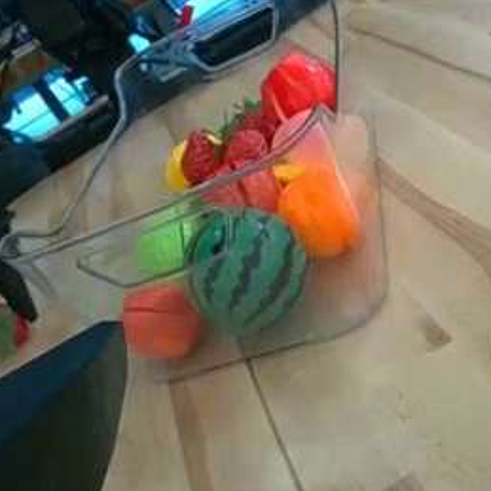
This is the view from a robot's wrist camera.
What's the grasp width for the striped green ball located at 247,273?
About 2 in.
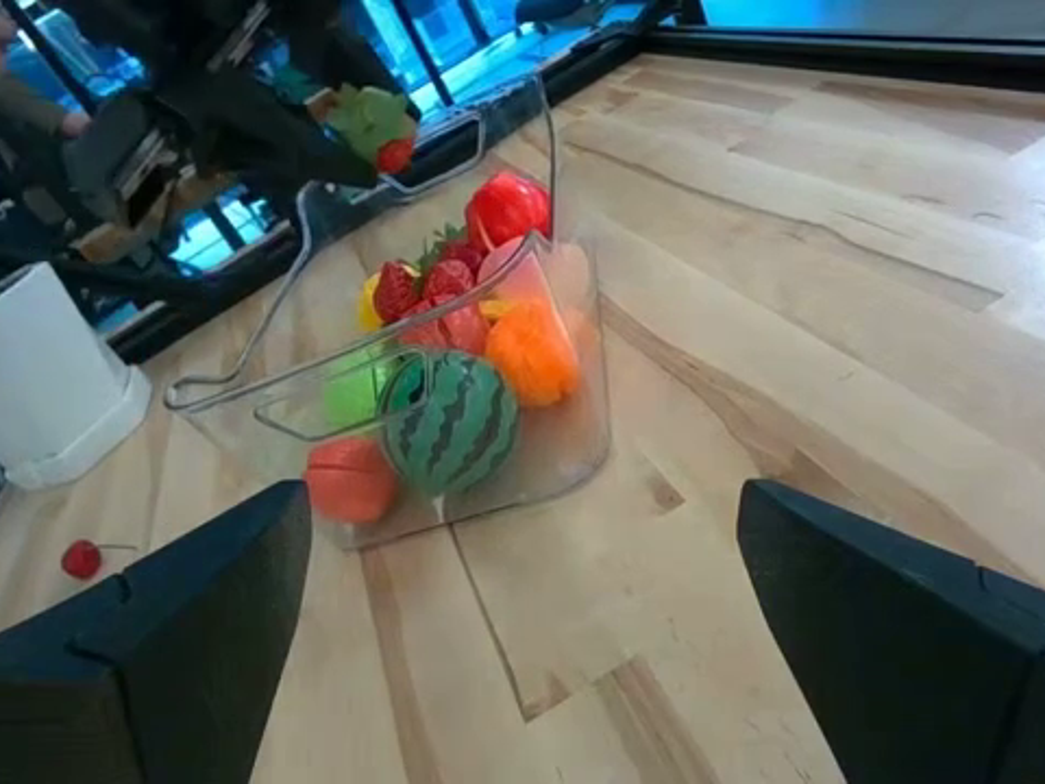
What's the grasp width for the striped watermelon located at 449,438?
About 2 in.
